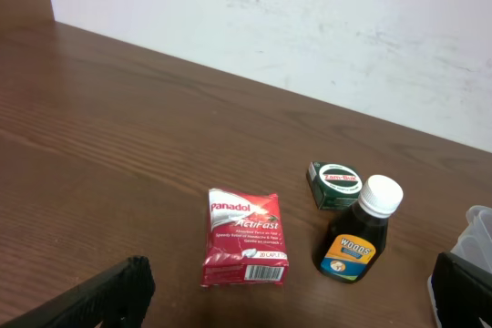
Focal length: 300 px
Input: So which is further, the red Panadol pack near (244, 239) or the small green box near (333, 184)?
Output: small green box
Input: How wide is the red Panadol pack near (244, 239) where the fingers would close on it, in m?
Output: 0.066
